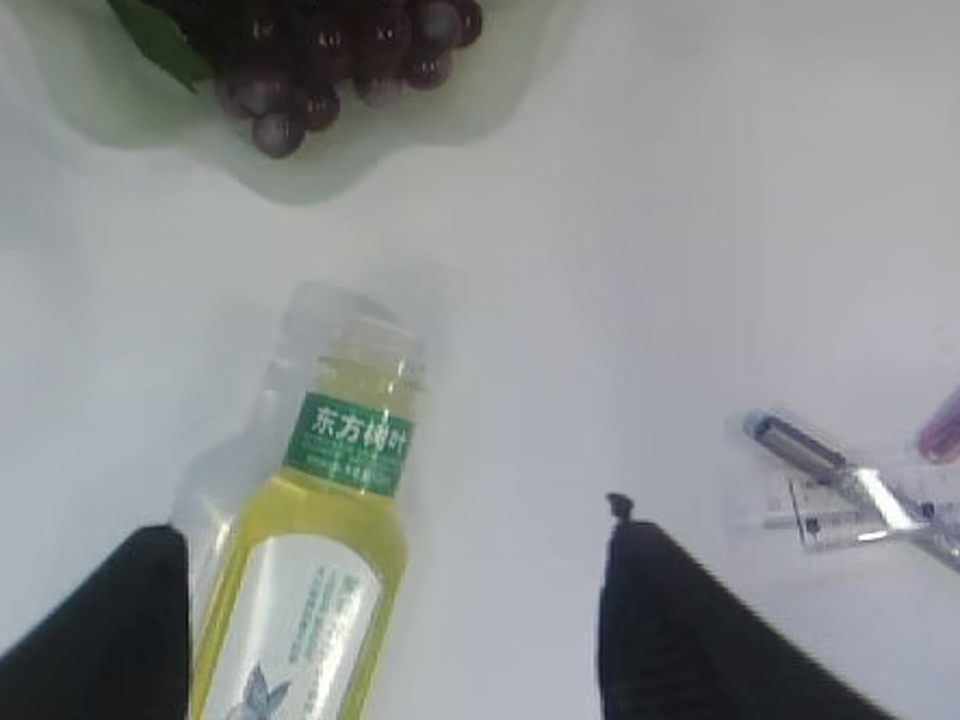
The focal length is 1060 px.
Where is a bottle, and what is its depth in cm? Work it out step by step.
Location: (313, 567)
Edges: (214, 582), (385, 631)
Apparent size = √((385 - 214)² + (631 - 582)²) = 178 px
Actual size ≈ 5.8 cm
Depth = focal length × actual size / apparent size = 1060 × 5.8 / 178 = 34.5 cm
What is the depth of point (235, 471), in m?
0.397
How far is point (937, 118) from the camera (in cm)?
43.8
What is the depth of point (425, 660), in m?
0.399
